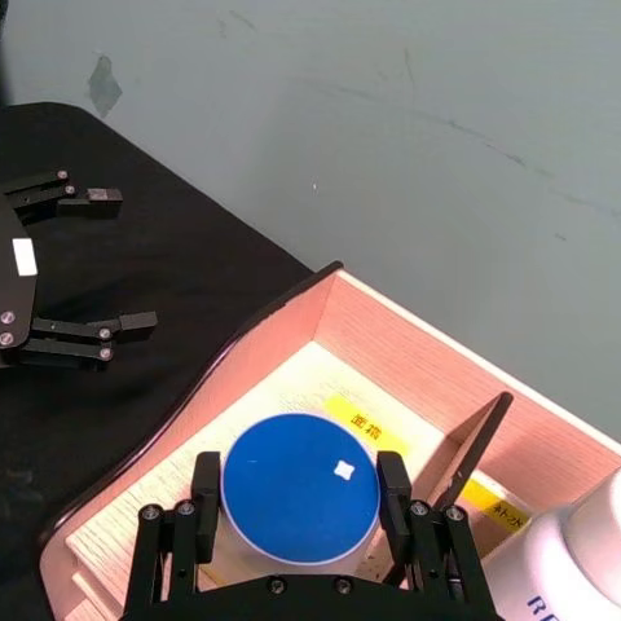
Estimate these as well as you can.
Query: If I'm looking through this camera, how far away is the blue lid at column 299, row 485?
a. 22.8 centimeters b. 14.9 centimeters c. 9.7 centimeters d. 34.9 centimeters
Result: b
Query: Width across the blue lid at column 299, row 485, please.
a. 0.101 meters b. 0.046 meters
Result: b
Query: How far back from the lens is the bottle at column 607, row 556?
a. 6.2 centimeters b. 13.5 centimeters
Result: b
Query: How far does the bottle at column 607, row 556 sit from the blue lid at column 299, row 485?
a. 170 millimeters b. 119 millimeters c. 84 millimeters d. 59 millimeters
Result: c
